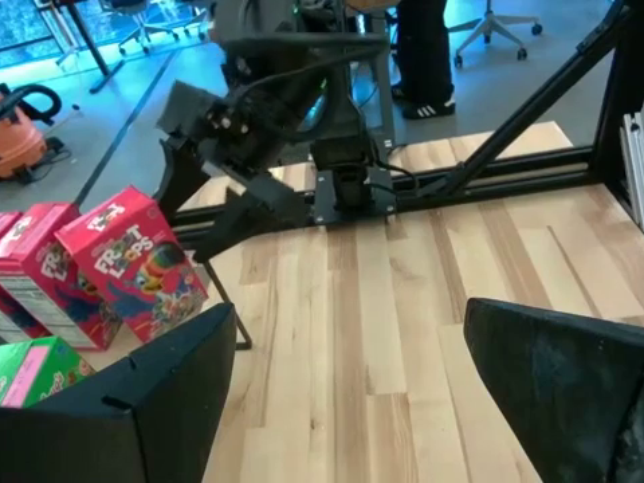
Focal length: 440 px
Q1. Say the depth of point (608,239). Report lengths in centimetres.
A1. Close to 57.6 cm.

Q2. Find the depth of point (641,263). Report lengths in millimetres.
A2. Point (641,263) sits about 538 mm away.

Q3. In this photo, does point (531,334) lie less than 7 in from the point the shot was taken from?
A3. yes

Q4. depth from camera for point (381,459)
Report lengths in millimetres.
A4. 424 mm or so.

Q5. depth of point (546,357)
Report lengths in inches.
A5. Looks like 3.0 in.

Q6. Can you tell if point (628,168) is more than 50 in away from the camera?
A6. no

